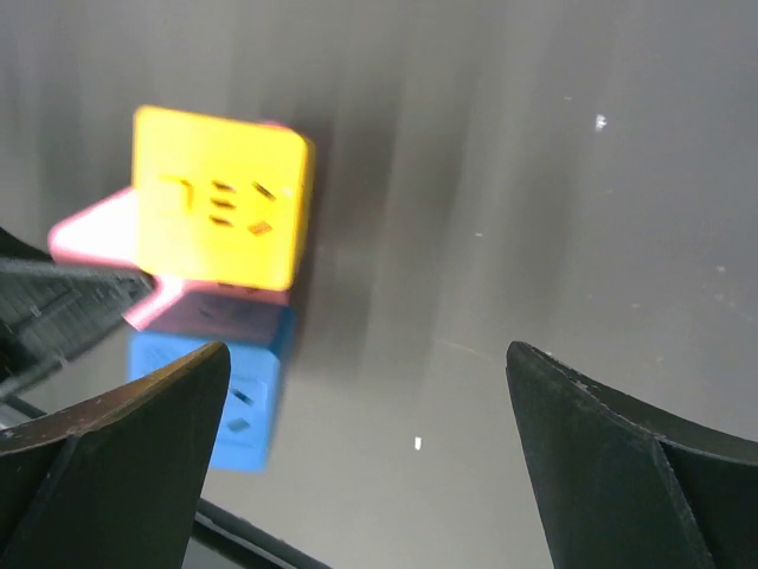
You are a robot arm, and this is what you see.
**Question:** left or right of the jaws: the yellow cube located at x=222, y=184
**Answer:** left

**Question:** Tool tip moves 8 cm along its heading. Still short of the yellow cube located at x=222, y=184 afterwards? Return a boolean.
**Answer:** false

